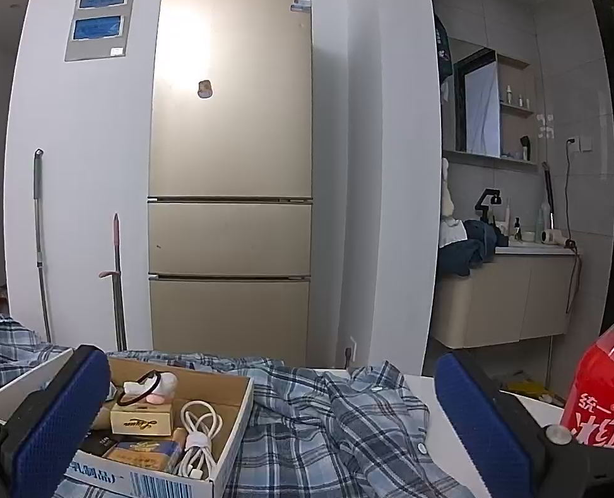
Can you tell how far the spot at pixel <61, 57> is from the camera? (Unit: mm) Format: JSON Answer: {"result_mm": 1451}
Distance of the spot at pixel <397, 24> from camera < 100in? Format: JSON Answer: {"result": true}
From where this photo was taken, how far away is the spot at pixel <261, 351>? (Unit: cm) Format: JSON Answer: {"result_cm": 125.5}
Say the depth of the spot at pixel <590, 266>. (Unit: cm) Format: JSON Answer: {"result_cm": 158.6}
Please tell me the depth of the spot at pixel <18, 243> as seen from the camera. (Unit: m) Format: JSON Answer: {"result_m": 1.531}
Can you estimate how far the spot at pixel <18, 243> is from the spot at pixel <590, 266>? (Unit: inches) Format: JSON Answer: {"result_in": 112.8}
